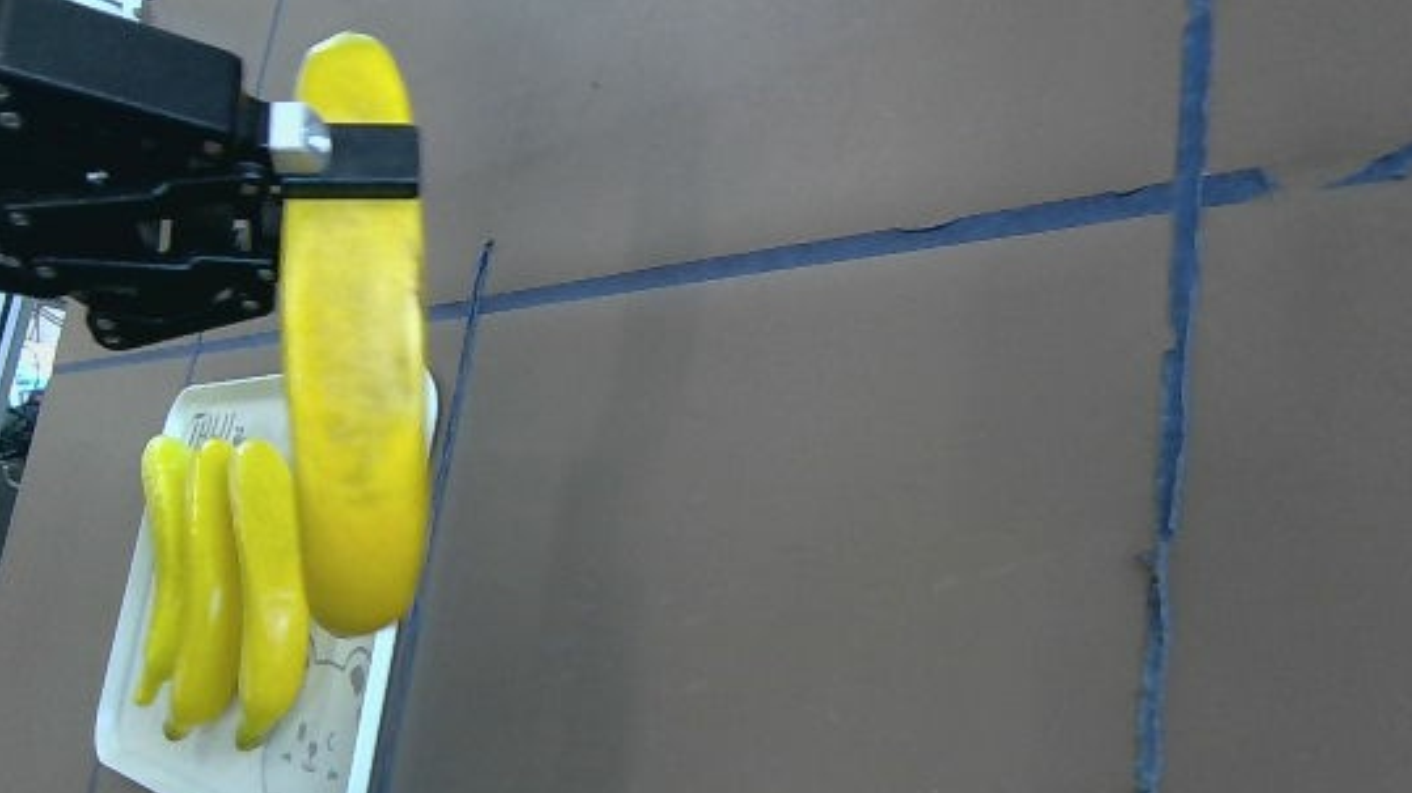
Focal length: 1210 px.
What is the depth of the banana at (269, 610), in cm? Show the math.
Real size ≈ 17.3 cm
Endpoints: (265, 443), (273, 725)
Size in pixels = √((273 − 265)² + (725 − 443)²) = 282 px
Depth = focal length × real size ÷ size in pixels = 1210 × 17.3 ÷ 282 = 74.2 cm
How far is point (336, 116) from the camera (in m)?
0.361
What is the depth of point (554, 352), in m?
0.584
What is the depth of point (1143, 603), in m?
0.342
